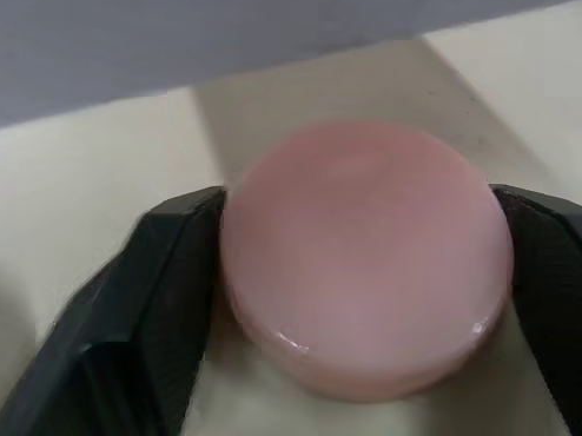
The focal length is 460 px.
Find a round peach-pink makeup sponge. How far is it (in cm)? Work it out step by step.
Location: (366, 240)
Opposite edges: (257, 162), (473, 350)
Span in the image = sqrt((473 - 257)**2 + (350 - 162)**2) = 286 px
Real span ~ 5.4 cm
Depth = focal length * real span / span in the image = 460 * 5.4 / 286 = 8.7 cm
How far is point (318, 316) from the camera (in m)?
0.076
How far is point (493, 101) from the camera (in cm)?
14.0
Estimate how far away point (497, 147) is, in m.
0.125
